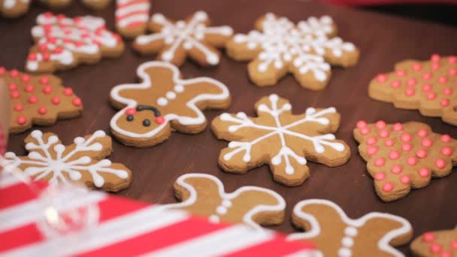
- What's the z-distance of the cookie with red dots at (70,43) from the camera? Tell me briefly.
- Along the camera's viewing axis, the cookie with red dots at (70,43) is 0.706 m out.
